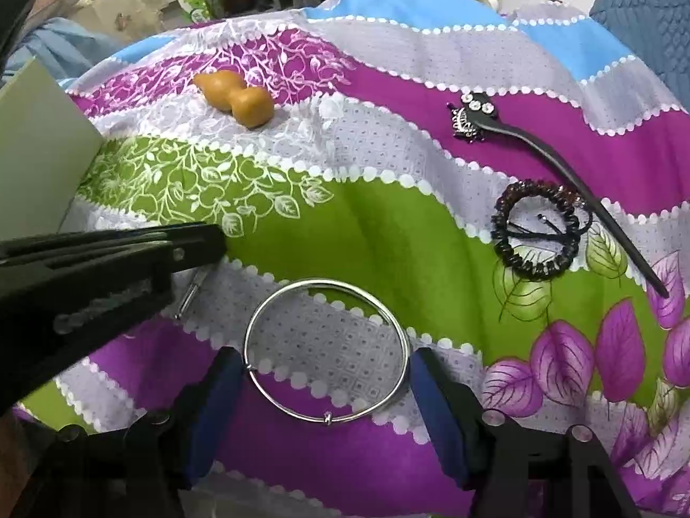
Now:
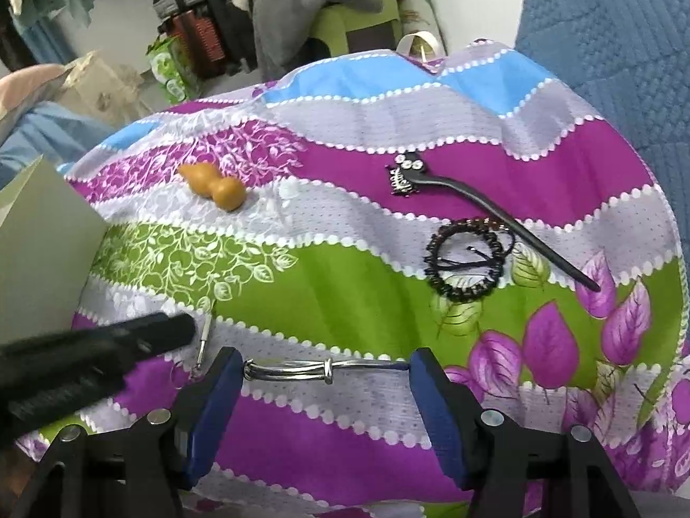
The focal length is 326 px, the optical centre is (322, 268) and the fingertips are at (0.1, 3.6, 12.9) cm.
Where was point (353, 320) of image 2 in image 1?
[404, 282]
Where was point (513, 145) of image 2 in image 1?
[589, 114]
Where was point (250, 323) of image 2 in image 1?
[264, 269]
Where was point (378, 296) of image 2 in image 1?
[439, 255]
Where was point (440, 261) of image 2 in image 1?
[509, 225]
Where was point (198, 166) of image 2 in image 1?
[218, 75]
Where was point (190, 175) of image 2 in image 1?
[207, 84]
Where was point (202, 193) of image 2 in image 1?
[219, 106]
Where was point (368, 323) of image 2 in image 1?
[423, 288]
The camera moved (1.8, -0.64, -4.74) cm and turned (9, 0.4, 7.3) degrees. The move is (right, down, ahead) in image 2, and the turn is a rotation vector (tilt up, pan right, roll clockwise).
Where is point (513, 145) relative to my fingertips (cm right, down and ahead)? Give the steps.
Same point in image 1: (589, 114)
Lens distortion: too large to triangulate
Estimated depth ≈ 20.9 cm
Right of the camera ≈ 14.9 cm
Down from the camera ≈ -9.6 cm
Offset = (right, down, depth) − fingertips = (14.9, -9.6, 20.9) − (0.1, 3.6, 12.9) = (14.8, -13.2, 8.0) cm
Between the fingers? no
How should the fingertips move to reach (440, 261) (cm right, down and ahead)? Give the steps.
Same point in image 1: (509, 225)
Lens distortion: too large to triangulate
Estimated depth ≈ 19.8 cm
Right of the camera ≈ 7.5 cm
Down from the camera ≈ -0.4 cm
Offset = (right, down, depth) − fingertips = (7.5, -0.4, 19.8) − (0.1, 3.6, 12.9) = (7.4, -4.0, 6.9) cm
Between the fingers? no
